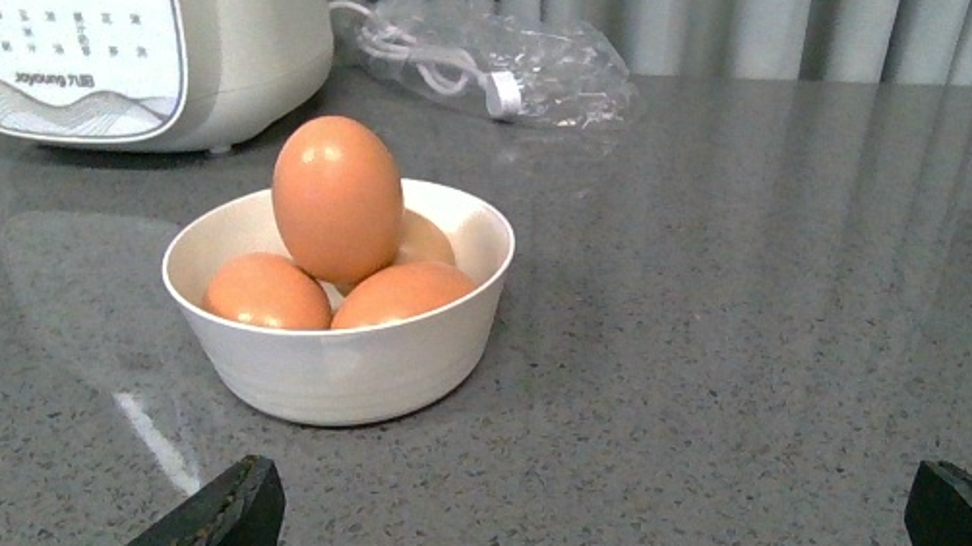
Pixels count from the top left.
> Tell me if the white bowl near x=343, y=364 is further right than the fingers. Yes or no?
No
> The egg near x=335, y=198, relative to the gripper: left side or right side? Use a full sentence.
The lateral correction needed for the egg near x=335, y=198 is to the left.
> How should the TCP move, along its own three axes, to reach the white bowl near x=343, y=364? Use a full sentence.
The fingertips will meet the white bowl near x=343, y=364 after a gripper-frame move of 6.0 cm to the left, 5.9 cm down and 11.3 cm forward.
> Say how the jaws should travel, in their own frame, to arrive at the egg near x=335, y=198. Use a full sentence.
The TCP reaches the egg near x=335, y=198 after a tool-frame translation of 6.6 cm to the left, 2.2 cm down and 15.1 cm forward.
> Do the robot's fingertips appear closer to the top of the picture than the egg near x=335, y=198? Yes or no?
No.
